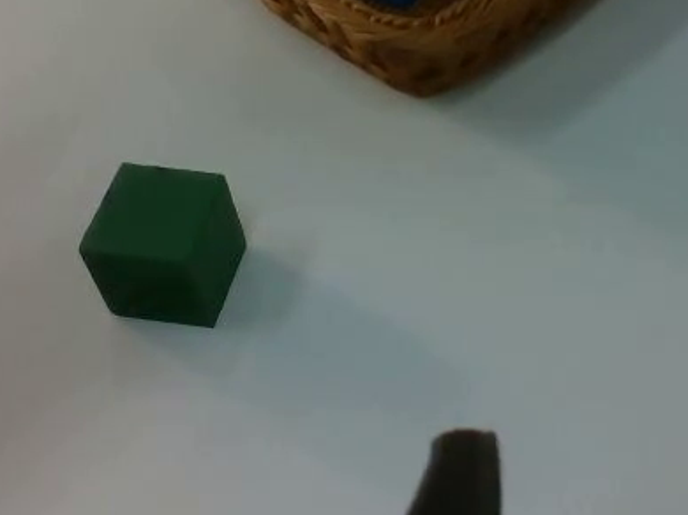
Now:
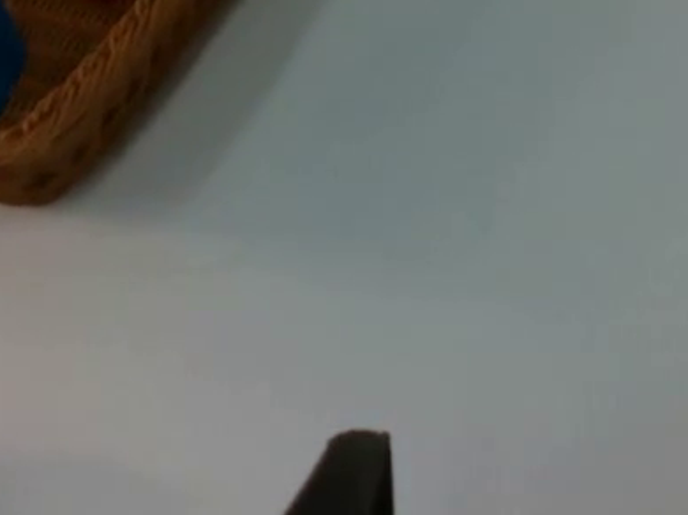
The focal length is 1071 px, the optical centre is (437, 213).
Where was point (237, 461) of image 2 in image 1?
[527, 376]
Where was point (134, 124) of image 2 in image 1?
[519, 49]
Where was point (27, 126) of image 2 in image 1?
[438, 20]
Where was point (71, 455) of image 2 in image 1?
[387, 317]
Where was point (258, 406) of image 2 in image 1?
[559, 335]
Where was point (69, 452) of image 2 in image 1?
[386, 314]
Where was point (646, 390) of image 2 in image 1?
out of view
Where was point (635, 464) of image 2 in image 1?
out of view
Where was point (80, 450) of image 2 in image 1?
[395, 316]
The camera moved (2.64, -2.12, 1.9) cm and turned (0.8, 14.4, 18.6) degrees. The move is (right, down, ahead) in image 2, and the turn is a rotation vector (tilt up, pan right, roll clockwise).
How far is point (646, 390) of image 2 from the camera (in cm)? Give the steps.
Match in image 1: out of view, so can't triangulate
Depth: about 43.6 cm
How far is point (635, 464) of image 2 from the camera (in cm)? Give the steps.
Match in image 1: out of view, so can't triangulate
Depth: about 41.5 cm
